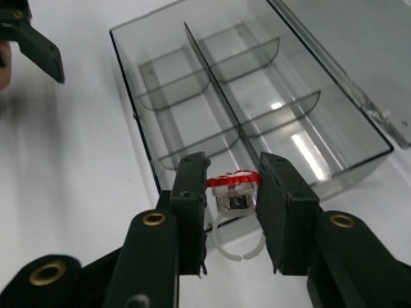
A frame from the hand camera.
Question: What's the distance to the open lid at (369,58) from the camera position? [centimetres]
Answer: 22.1 centimetres

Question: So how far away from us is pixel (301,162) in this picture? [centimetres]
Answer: 19.3 centimetres

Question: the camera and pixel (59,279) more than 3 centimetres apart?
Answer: yes

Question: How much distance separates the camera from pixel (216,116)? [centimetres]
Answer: 22.2 centimetres

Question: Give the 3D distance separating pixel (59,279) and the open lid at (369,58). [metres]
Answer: 0.251 metres

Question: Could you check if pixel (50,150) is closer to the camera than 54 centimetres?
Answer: yes

